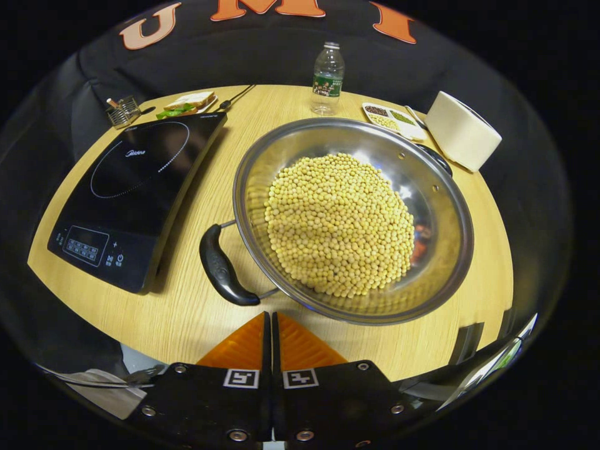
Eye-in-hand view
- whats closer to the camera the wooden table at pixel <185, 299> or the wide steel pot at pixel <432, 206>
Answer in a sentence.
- Of the wooden table at pixel <185, 299> and the wide steel pot at pixel <432, 206>, nearest the camera position is the wooden table.
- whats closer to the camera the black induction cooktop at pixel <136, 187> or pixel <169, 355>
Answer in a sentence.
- Of the black induction cooktop at pixel <136, 187> and pixel <169, 355>, nearest the camera position is pixel <169, 355>.
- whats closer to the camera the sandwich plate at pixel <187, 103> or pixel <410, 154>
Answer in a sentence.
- Of the sandwich plate at pixel <187, 103> and pixel <410, 154>, nearest the camera position is pixel <410, 154>.
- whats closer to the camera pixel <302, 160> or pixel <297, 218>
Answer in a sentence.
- Of pixel <302, 160> and pixel <297, 218>, nearest the camera position is pixel <297, 218>.
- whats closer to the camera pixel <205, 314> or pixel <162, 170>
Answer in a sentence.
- Of pixel <205, 314> and pixel <162, 170>, nearest the camera position is pixel <205, 314>.
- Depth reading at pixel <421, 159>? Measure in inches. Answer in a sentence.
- From the viewpoint of this photo, pixel <421, 159> is 8.9 inches away.
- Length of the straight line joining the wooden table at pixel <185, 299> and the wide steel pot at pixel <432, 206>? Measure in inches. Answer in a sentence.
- A string stretched from the wooden table at pixel <185, 299> to the wide steel pot at pixel <432, 206> would measure 13.0 inches.
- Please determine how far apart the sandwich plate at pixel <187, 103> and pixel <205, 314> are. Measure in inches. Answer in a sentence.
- The actual distance between the sandwich plate at pixel <187, 103> and pixel <205, 314> is close to 18.7 inches.
